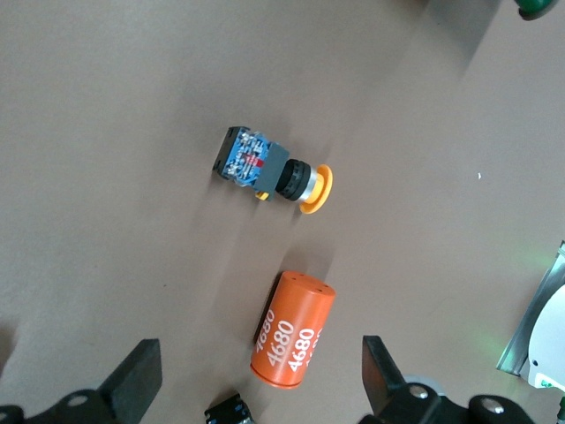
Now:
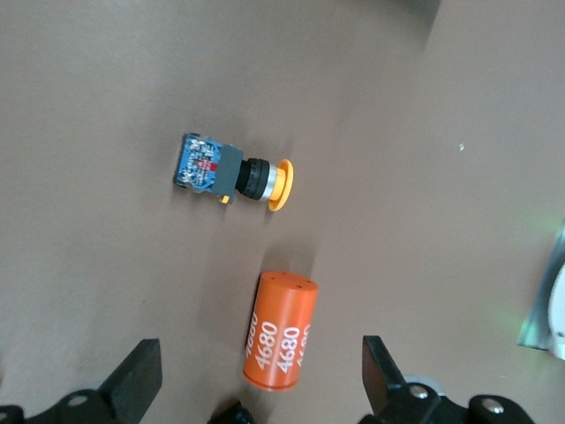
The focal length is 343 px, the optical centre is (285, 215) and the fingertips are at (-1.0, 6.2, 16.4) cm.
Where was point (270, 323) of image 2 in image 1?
[288, 322]
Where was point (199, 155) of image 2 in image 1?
[248, 149]
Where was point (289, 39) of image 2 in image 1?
[343, 47]
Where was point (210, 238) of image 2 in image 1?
[238, 231]
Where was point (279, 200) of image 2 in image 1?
[314, 205]
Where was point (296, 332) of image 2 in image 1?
[310, 334]
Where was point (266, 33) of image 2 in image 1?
[323, 38]
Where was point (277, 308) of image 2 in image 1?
[295, 309]
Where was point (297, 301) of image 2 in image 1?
[315, 304]
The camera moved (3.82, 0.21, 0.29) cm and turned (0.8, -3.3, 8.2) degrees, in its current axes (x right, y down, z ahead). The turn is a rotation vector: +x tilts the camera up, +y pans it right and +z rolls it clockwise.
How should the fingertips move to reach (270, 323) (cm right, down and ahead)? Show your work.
Same point in image 1: (288, 322)
Lens distortion: small
With the camera's turn undone = (288, 322) rotated by (-0.8, 3.3, -8.2) degrees = (323, 325)
Shift in x = 323 - 270 = 53 px
Pixels from centre = 323 - 285 = 38 px
Depth = (focal length * move right - pixels from centre * move ahead) / shift = (343 * 3.82 - 38 * 0.29) / 53 = (1310.26 - 11.02) / 53 = 1299.24 / 53 = 24.5 cm
Right of the camera = (x - centre x) * depth / focal length = (270 - 285) * 24.5 / 343 = -1.1 cm
Down from the camera = (y - centre y) * depth / focal length = (323 - 215) * 24.5 / 343 = 7.7 cm
From the fingertips = (right, down, depth) - fingertips = (-1.1, 7.7, 24.5) - (-1.0, 6.2, 16.4) = (-0.1, 1.5, 8.1) cm
Between the fingers? no
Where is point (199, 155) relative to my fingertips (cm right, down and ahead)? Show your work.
Same point in image 1: (248, 149)
Lens distortion: small
With the camera's turn undone = (248, 149) rotated by (-0.8, 3.3, -8.2) degrees = (259, 159)
Shift in x = 259 - 199 = 60 px
Pixels from centre = 259 - 285 = -26 px
Depth = (focal length * move right - pixels from centre * move ahead) / shift = (343 * 3.82 - (-26) * 0.29) / 60 = (1310.26 - (-7.54)) / 60 = 1317.8 / 60 = 22.0 cm
Right of the camera = (x - centre x) * depth / focal length = (199 - 285) * 22.0 / 343 = -5.5 cm
Down from the camera = (y - centre y) * depth / focal length = (155 - 215) * 22.0 / 343 = -3.8 cm
From the fingertips = (right, down, depth) - fingertips = (-5.5, -3.8, 22.0) - (-1.0, 6.2, 16.4) = (-4.5, -10.0, 5.6) cm
Between the fingers? no
